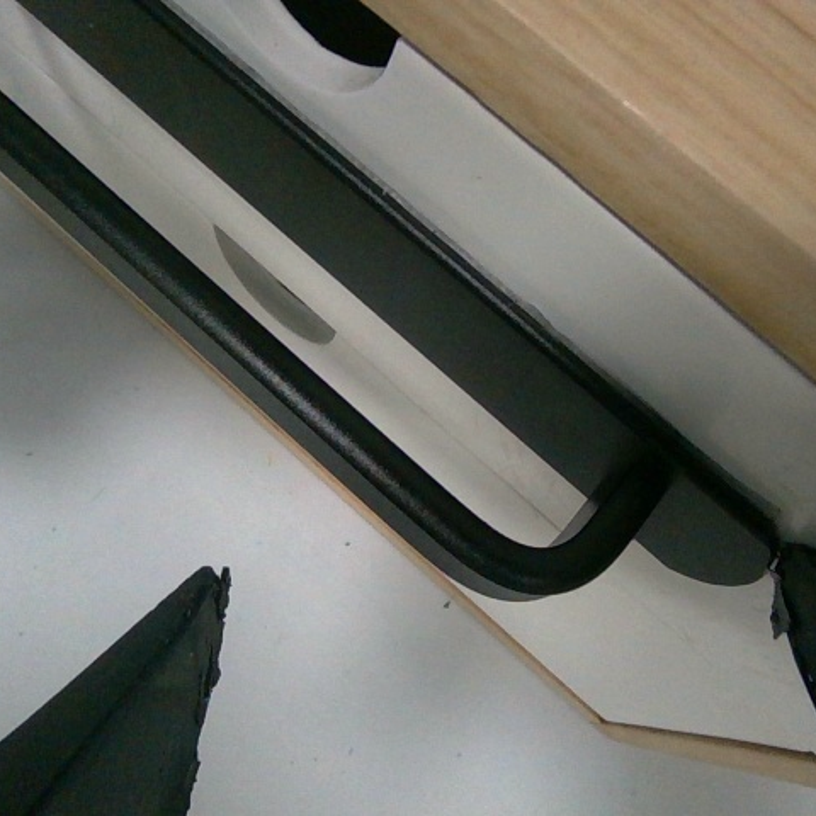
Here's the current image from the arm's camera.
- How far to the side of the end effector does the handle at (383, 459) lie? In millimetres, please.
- 13 millimetres to the left
